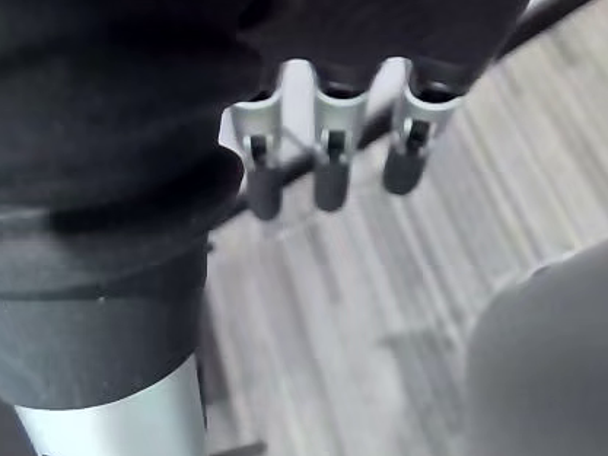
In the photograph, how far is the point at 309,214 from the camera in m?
0.737

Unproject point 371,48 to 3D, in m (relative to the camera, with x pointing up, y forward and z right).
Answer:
(0.029, 0.075, 0.011)

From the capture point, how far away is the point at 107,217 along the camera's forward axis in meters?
0.052

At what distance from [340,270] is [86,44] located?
25.46 inches

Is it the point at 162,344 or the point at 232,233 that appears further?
the point at 232,233

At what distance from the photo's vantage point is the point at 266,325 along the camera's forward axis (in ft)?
2.372

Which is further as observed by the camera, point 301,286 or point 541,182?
point 301,286

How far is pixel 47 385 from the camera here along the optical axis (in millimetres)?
60

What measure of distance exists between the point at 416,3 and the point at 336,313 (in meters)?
0.619

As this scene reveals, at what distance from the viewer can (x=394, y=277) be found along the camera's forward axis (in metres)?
0.629

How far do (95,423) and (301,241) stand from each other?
669 mm

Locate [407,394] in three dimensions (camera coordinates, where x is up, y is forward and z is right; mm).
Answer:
(-224, 573, 139)

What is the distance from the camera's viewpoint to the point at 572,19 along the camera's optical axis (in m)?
0.597

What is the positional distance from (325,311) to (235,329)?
180 mm

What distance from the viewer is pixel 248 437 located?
2.232ft

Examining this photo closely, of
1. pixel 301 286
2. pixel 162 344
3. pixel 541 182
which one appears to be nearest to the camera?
pixel 162 344

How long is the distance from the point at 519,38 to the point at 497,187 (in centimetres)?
21.7

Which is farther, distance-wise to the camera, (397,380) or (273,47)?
(397,380)

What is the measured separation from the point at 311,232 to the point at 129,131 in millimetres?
679

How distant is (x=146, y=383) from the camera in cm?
6.5

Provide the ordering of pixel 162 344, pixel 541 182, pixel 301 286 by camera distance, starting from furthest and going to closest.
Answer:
pixel 301 286
pixel 541 182
pixel 162 344

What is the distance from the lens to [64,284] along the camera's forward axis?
0.172ft

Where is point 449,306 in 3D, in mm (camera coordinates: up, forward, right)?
(-106, 577, 194)
